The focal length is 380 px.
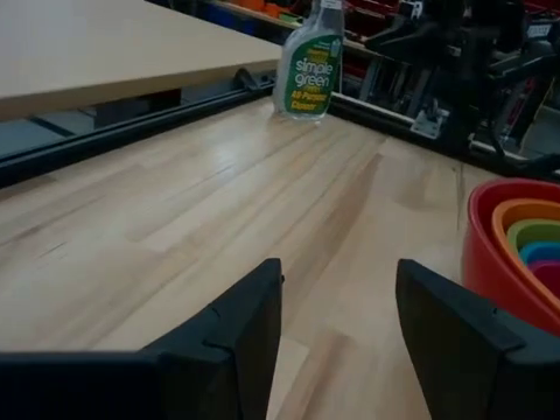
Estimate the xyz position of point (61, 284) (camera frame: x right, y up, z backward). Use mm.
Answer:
(-149, -51, -270)

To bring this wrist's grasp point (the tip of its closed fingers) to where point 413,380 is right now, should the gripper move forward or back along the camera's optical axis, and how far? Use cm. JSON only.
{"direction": "forward", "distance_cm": 14.1}

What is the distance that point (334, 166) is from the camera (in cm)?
53.6

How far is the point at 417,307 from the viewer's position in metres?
0.088

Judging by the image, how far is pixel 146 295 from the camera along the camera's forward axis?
10.80 inches

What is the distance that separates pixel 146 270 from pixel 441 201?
39.2 cm

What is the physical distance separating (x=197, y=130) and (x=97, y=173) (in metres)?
0.176

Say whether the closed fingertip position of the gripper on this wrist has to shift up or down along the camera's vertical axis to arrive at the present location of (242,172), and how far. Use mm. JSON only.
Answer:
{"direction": "up", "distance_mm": 66}

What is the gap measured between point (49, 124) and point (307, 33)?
0.396m

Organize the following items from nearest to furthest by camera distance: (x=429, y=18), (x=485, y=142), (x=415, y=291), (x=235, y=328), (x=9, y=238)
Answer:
1. (x=235, y=328)
2. (x=415, y=291)
3. (x=9, y=238)
4. (x=429, y=18)
5. (x=485, y=142)

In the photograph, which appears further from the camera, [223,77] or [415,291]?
[223,77]

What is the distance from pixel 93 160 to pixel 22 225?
0.406 ft

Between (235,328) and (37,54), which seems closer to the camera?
(235,328)

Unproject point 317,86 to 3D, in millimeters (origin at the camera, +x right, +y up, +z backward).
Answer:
(68, 216, -661)

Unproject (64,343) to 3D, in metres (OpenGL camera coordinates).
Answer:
(-0.127, -0.079, -0.233)

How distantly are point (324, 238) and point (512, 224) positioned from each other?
0.168 metres

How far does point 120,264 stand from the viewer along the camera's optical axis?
0.971 feet

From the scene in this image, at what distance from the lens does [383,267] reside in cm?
35.2

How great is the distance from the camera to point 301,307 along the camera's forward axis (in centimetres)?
29.1

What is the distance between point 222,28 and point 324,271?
3.245ft

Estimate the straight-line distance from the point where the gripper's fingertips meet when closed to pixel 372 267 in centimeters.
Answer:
25.3

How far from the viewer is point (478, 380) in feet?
0.205

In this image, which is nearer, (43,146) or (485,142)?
(43,146)

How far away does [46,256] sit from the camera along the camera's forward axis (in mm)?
289

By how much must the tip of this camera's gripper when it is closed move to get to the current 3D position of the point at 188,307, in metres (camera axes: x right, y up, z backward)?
(-0.084, -0.048, -0.163)

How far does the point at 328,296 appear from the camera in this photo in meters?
0.305

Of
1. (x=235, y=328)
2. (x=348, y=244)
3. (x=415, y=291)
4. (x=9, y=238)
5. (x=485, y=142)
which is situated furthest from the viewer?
(x=485, y=142)
